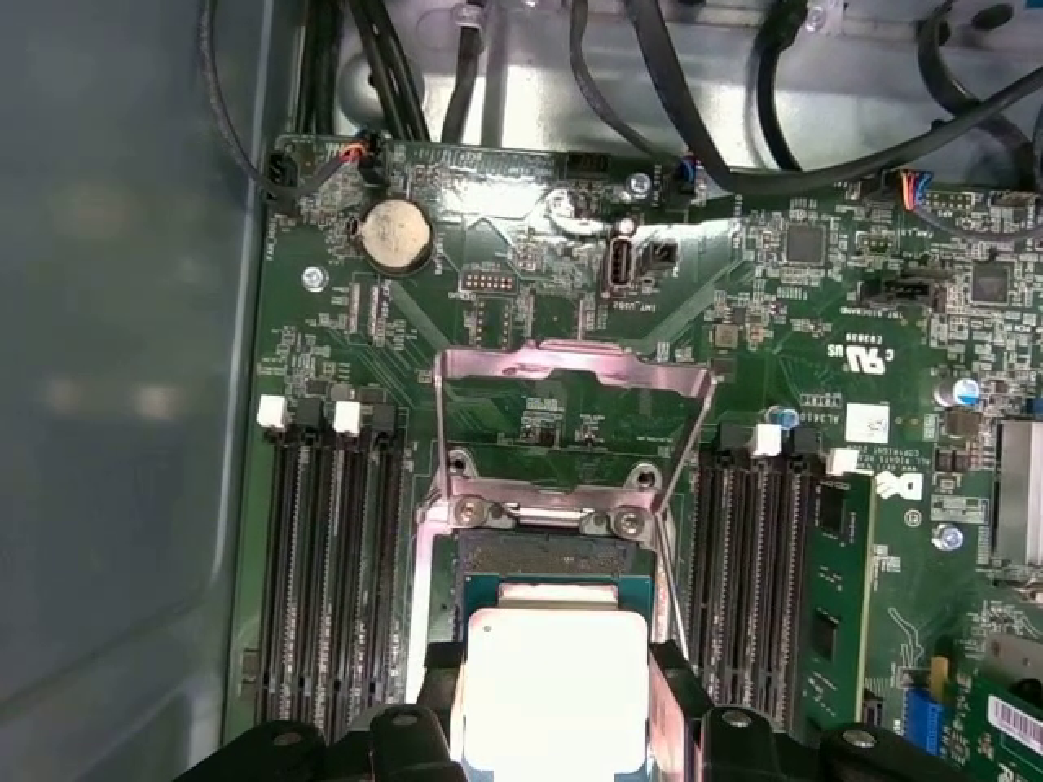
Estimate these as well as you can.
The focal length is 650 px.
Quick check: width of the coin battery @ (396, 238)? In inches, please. About 0.8 in.
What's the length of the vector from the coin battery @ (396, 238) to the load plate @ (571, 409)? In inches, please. About 2.8 in.
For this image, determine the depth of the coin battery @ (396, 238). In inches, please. About 7.4 in.
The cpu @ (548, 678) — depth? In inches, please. About 5.8 in.
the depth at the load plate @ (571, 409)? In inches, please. About 7.6 in.
